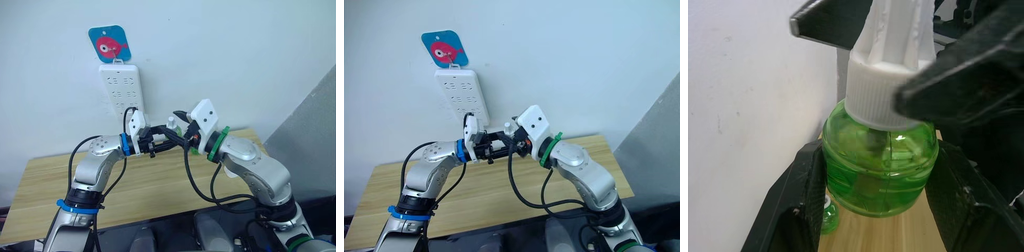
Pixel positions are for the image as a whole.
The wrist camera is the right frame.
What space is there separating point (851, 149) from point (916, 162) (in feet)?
0.070

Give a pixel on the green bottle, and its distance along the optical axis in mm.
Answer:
(878, 168), 65 mm

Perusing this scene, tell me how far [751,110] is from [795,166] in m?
0.220

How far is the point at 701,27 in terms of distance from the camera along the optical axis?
0.595 feet

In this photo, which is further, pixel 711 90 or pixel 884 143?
pixel 711 90

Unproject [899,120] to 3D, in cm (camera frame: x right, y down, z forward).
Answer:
(1.3, -0.2, 6.1)

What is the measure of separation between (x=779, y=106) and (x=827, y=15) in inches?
10.66

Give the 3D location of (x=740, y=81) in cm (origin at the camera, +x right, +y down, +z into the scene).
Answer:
(-13.1, -5.1, 23.3)

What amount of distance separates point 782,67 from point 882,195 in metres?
0.301

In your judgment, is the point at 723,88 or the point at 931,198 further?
the point at 723,88

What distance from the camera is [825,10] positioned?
0.070 m

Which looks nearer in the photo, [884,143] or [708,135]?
[884,143]

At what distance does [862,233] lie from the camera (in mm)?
299

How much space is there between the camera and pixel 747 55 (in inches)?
9.47

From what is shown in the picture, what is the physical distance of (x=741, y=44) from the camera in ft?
0.752

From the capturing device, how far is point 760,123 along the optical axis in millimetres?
274

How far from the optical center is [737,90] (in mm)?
231

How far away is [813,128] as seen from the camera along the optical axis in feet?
1.579
